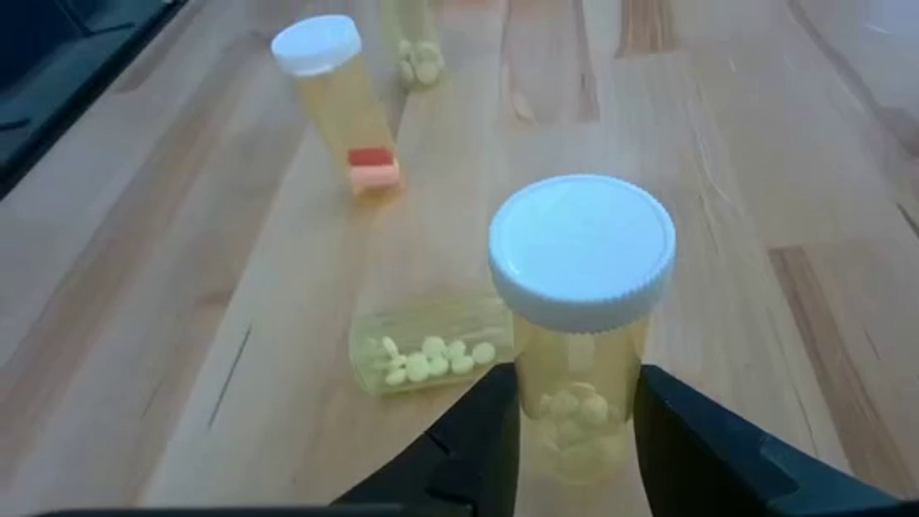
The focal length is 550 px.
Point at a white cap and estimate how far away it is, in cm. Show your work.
Location: (580, 234)
Opposite edges: (489, 254), (673, 254)
Apparent size = 673 - 489 = 184 px
Real size ~ 2.6 cm
Distance = focal length * real size / apparent size = 550 * 2.6 / 184 = 7.8 cm
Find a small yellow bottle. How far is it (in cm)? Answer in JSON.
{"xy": [316, 44], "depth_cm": 16.9}
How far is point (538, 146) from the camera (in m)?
0.22
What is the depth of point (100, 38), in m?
0.37
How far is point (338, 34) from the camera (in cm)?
17.1
